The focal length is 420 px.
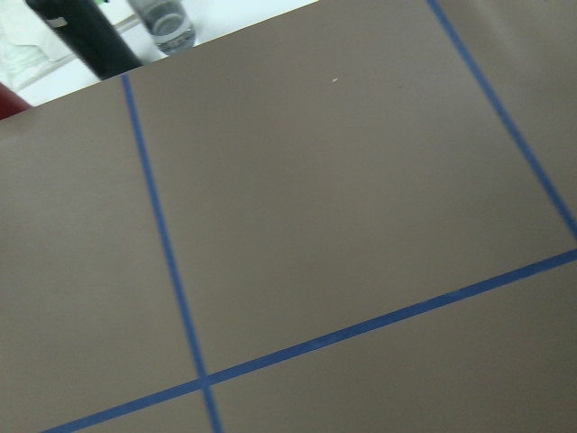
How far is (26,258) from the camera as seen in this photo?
1.607 ft

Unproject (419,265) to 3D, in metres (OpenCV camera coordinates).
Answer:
(0.130, 0.047, 0.418)

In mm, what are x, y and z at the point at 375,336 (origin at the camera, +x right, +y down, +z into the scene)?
(83, 114, 404)

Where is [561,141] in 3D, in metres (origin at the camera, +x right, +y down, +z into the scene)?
(0.283, -0.081, 0.435)

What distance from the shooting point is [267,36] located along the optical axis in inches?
20.96

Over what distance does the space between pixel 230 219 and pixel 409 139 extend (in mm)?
217

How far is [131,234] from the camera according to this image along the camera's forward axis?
479 mm

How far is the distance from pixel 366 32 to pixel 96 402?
0.515 meters

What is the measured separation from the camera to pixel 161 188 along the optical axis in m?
0.490

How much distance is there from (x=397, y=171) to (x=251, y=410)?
284 mm

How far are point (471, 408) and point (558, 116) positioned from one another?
31.2 cm

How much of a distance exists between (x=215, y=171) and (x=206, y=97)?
0.333ft

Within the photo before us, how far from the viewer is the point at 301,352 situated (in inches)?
16.16

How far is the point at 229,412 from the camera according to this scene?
0.406 metres

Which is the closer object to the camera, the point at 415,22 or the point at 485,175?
the point at 485,175

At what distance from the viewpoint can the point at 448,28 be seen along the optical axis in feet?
1.629

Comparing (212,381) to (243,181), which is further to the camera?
(243,181)

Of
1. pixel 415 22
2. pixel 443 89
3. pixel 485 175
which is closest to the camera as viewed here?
pixel 485 175

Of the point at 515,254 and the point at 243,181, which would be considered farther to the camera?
the point at 243,181

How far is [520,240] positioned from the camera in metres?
0.411

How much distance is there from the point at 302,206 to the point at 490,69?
10.36 inches

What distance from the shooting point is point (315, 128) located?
0.483 metres

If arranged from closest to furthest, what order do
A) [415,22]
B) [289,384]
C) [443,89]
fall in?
[289,384] → [443,89] → [415,22]
